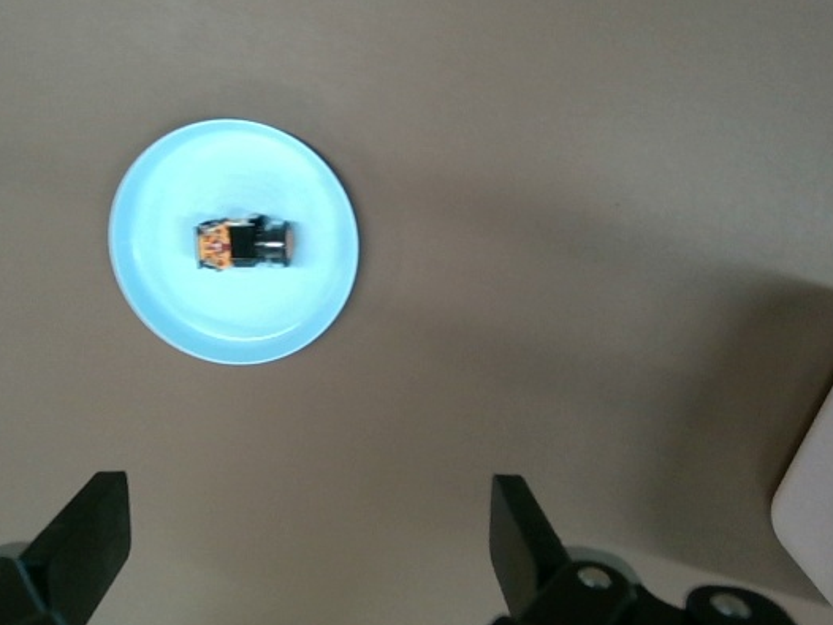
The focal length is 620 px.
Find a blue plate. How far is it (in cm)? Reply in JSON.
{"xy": [222, 166], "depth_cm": 45.1}
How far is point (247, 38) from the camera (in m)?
0.434
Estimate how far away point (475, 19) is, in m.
0.423
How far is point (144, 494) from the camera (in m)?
0.533
